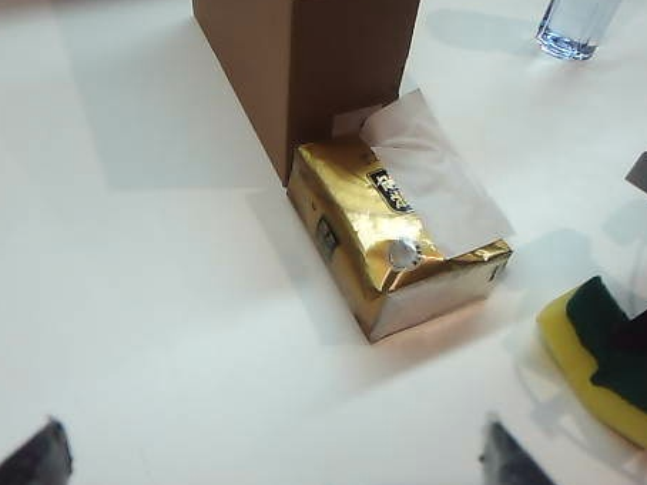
Would nudging the tissue pack leftward in the camera's view give it more room from the sponge?
Yes
Of the right or left border of the picture, which does the sponge sit away from?
Left
